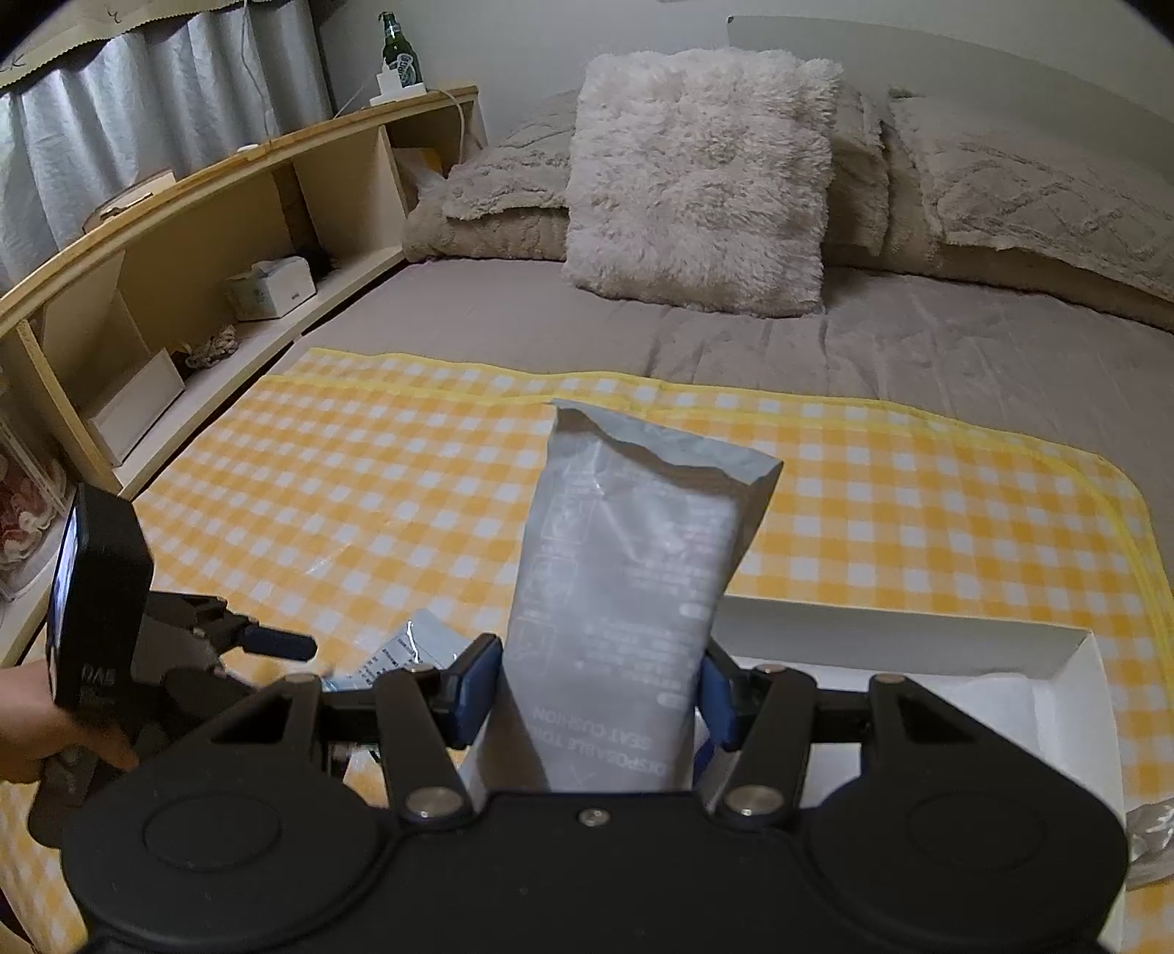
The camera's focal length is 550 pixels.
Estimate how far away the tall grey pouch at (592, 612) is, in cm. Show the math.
True size: about 4.4 cm
Endpoints: (514, 594), (707, 640)
Size in the image = sqrt((707 - 514)^2 + (640 - 594)^2) = 198 px
Distance from the camera = focal length * true size / size in the image = 550 * 4.4 / 198 = 12.2 cm
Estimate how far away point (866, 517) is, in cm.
35.9
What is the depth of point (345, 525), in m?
0.429
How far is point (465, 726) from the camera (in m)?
0.098
